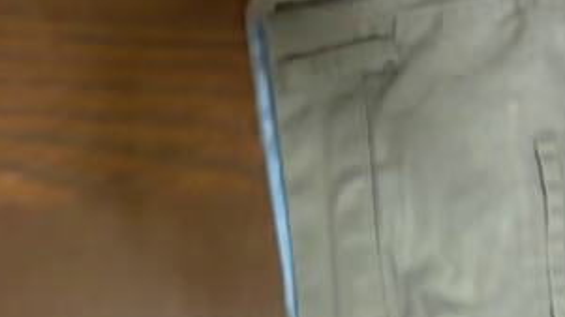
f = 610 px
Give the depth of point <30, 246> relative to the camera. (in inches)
9.9
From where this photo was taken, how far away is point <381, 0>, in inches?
10.9
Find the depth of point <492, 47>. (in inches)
10.9
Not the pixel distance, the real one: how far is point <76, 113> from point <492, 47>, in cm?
18.5
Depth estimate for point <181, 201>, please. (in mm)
259
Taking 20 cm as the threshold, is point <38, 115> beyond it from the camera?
yes
